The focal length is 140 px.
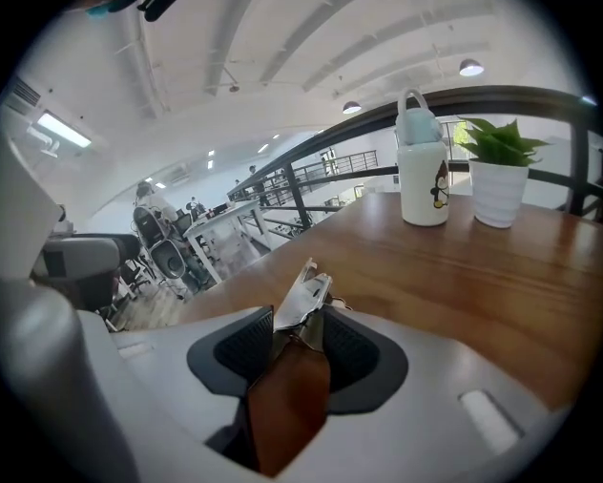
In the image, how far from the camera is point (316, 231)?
312mm

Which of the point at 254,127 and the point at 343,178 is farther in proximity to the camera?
the point at 254,127

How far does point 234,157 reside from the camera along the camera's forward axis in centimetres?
381.9

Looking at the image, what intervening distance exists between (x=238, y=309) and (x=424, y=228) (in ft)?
1.00

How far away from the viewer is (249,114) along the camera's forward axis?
2805 mm

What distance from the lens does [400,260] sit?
162 mm

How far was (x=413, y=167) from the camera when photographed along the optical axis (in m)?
0.17

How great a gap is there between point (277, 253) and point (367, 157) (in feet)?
22.35

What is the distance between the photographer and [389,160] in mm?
5017

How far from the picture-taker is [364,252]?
0.651 ft

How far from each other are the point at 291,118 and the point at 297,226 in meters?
4.08

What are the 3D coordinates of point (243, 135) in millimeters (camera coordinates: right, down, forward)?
(-1442, -2663, 2953)

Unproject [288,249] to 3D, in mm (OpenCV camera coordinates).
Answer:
(-25, 16, 278)

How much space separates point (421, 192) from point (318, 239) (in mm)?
193

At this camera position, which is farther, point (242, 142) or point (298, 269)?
point (242, 142)

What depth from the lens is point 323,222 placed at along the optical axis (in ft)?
1.12

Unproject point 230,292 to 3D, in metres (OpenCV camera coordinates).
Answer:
(-0.112, 0.082, 0.209)

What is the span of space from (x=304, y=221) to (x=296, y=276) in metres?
0.94

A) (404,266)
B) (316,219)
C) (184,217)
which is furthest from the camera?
(316,219)

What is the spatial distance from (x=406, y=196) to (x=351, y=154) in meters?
6.18

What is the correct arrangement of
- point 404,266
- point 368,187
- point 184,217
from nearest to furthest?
point 404,266, point 184,217, point 368,187

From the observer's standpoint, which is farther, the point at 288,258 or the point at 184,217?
the point at 184,217

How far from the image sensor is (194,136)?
233.6 centimetres
